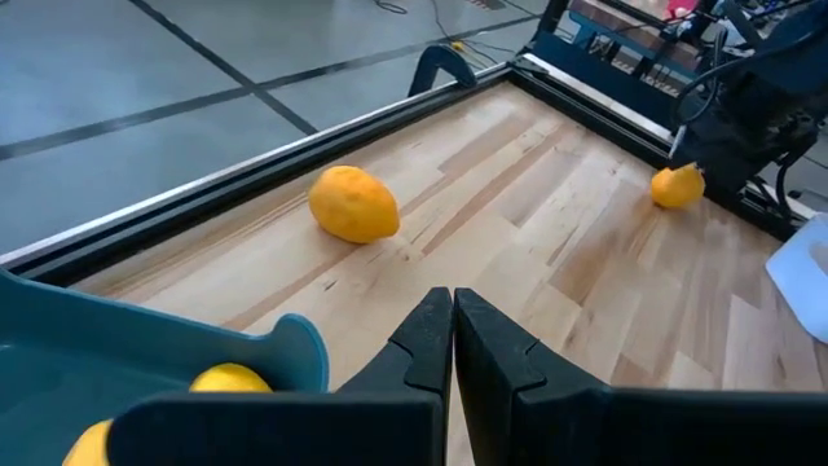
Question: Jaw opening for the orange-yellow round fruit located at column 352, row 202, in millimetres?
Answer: About 70 millimetres

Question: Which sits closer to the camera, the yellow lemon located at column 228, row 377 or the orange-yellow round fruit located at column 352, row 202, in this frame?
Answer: The yellow lemon

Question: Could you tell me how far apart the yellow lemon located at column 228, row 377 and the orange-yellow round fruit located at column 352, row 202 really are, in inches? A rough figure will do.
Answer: About 6 inches

